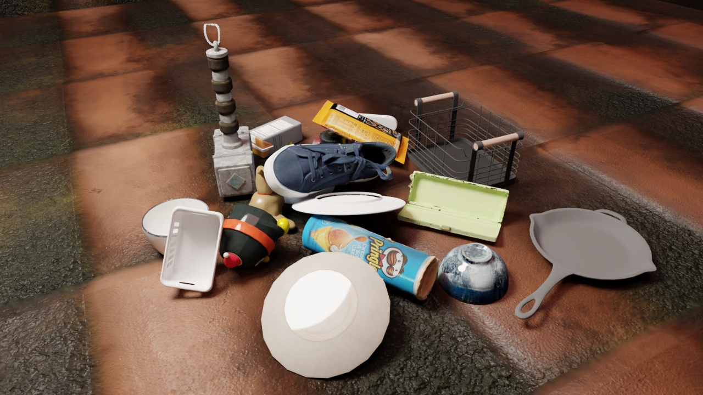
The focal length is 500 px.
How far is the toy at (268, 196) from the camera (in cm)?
95.6
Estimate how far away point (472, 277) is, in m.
0.782
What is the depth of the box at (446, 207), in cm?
95.7
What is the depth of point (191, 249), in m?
0.789
